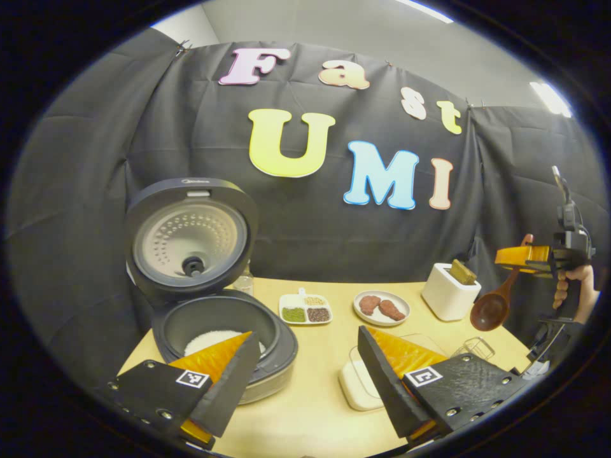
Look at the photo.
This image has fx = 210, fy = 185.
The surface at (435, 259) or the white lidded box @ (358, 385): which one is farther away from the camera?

The surface at (435, 259)

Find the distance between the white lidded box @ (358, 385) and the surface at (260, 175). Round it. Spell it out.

Thirty-one inches

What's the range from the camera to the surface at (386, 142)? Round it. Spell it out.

Thirty-one inches

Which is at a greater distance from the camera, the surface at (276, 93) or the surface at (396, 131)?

The surface at (396, 131)

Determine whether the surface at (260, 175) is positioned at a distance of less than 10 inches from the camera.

No

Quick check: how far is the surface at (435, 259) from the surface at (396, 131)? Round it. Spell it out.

Thirty-two inches

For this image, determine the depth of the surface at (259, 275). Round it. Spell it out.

Thirty-four inches

